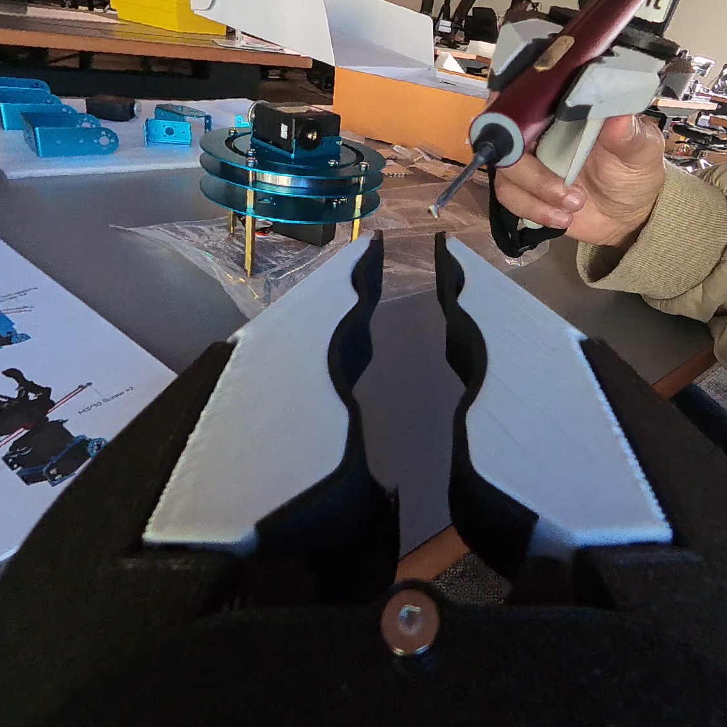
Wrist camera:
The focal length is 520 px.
(1) farther from camera: the surface at (696,290) than the red electric screwdriver at (554,71)? Return a boolean.
Solution: True
(2) quick check: the worktop at (119,248) or the surface at (421,20) closer to cam?
Solution: The worktop at (119,248)
(3) Measure the surface at (210,466) to the red electric screwdriver at (554,71), straight line. (Unit: cm)
Solution: 17.0 cm
(4) What's the range from the camera to the surface at (596,78)? (Unit: cm)
Solution: 16.6 cm
(5) distance from the surface at (596,78) to the worktop at (119,248)? (Unit: cm)
Solution: 30.8 cm
